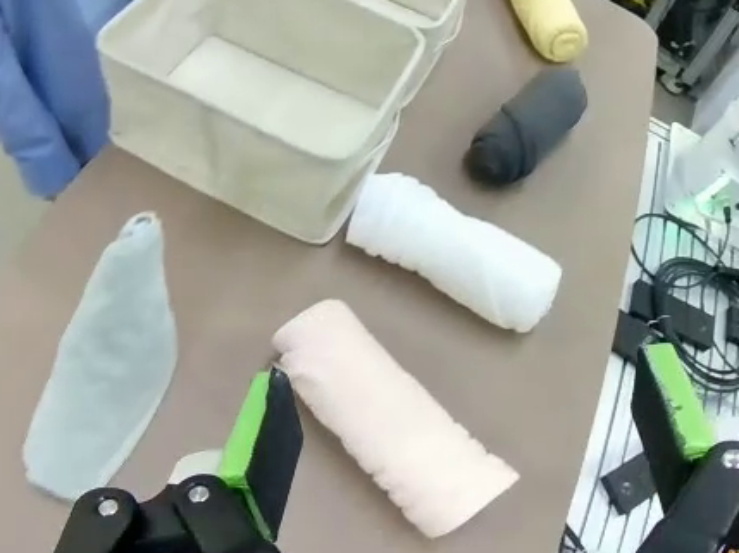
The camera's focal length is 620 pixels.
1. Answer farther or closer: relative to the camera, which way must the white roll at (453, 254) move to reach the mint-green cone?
closer
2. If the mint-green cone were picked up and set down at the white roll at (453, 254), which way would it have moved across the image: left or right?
right
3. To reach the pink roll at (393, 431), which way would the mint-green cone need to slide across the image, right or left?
right
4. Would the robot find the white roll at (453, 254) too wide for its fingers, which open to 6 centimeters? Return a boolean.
true
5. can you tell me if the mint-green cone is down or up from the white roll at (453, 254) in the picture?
down
